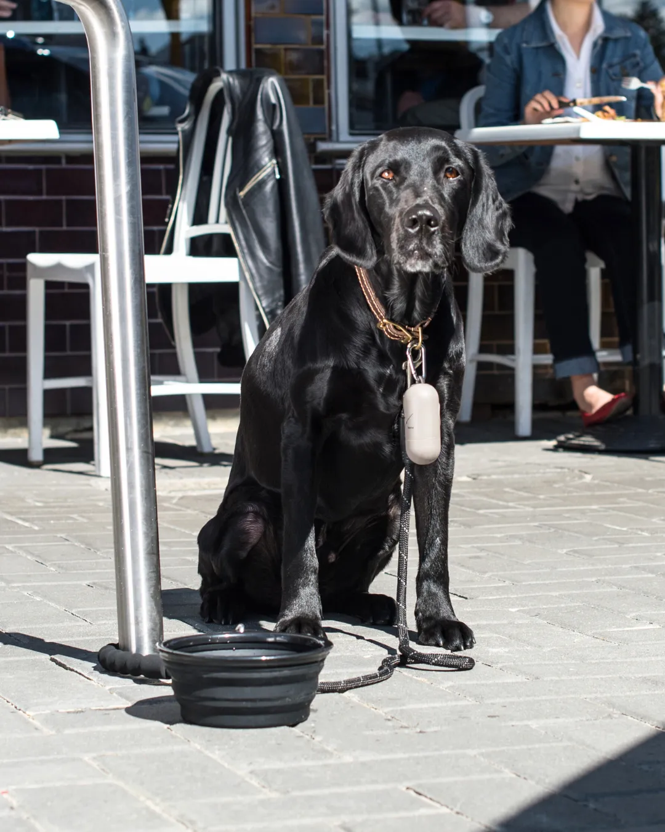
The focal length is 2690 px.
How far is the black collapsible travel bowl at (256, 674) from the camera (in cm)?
487.6
